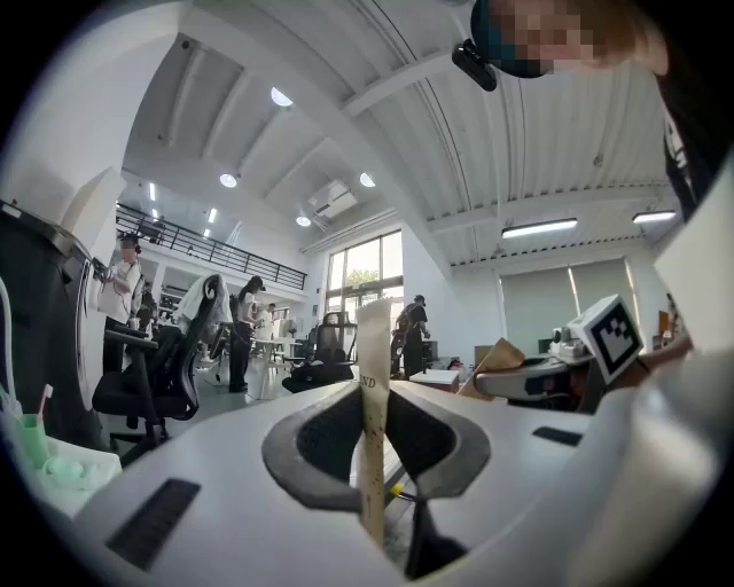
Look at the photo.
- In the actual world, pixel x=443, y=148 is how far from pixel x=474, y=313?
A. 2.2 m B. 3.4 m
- B. 3.4 m
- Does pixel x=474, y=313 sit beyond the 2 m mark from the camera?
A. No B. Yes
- B. Yes
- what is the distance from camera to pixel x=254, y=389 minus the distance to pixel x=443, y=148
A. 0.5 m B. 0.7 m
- B. 0.7 m
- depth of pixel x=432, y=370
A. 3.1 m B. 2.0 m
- B. 2.0 m
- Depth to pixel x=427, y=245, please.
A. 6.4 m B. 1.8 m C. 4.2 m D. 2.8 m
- D. 2.8 m
